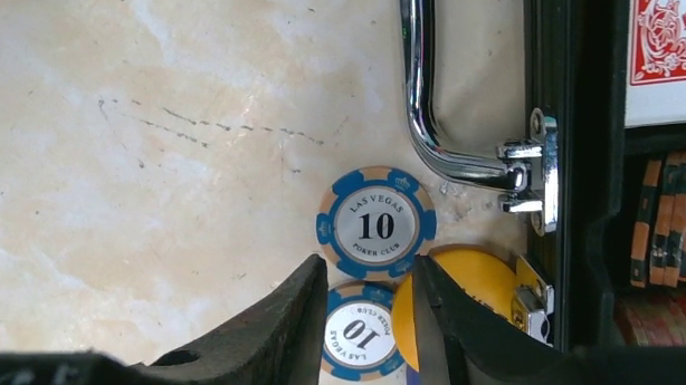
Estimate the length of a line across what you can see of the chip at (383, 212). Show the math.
True size ≈ 4.0 cm
Edges: (335, 265), (415, 179)
Size in the image = √((415 - 335)² + (265 - 179)²) = 117 px
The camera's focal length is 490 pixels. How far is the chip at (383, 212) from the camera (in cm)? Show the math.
Distance from the camera = focal length · true size / size in the image = 490 · 4.0 / 117 = 16.8 cm
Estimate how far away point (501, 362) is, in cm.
6.8
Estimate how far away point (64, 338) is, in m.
0.167
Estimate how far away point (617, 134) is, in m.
0.115
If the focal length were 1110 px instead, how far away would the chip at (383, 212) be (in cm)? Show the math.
Distance from the camera = focal length · true size / size in the image = 1110 · 4.0 / 117 = 37.9 cm
